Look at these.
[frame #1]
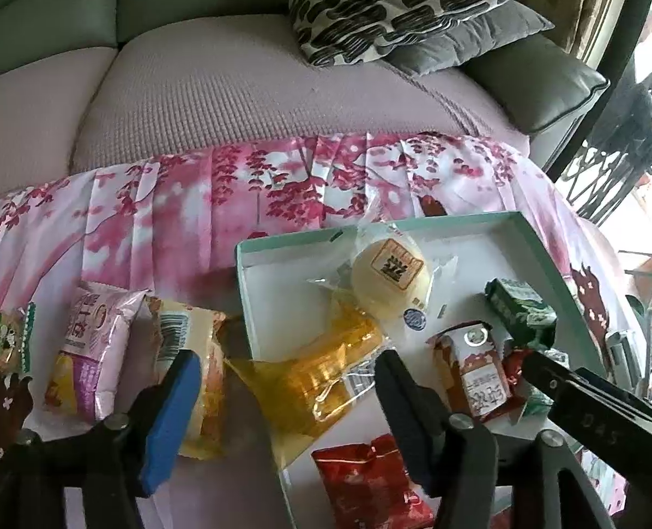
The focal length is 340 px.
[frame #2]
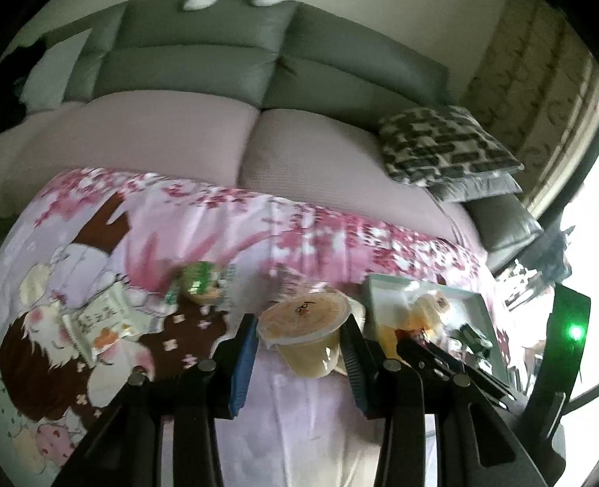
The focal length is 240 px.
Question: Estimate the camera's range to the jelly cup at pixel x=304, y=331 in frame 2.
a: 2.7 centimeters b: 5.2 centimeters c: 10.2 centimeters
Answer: c

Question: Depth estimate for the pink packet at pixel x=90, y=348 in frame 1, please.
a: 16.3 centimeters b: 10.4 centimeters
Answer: a

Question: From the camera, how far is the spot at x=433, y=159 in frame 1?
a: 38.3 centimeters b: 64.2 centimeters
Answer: a

